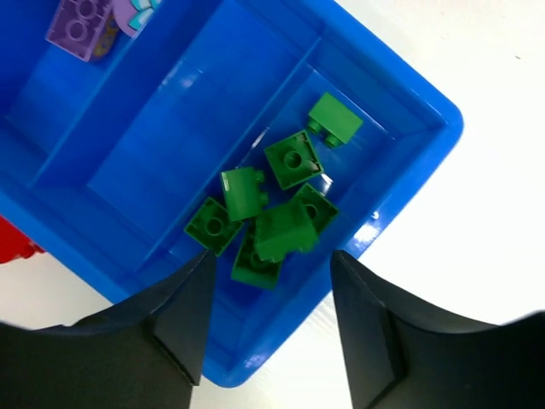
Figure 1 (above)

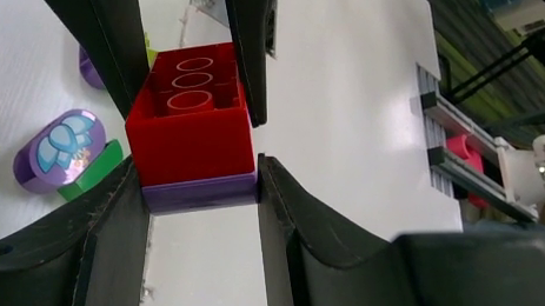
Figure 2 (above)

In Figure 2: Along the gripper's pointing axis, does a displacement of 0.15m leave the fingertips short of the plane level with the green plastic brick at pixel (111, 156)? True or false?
False
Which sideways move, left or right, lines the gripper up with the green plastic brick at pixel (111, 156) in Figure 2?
Left
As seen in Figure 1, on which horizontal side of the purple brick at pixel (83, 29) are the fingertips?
Right
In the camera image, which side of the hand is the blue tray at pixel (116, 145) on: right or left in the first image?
Left
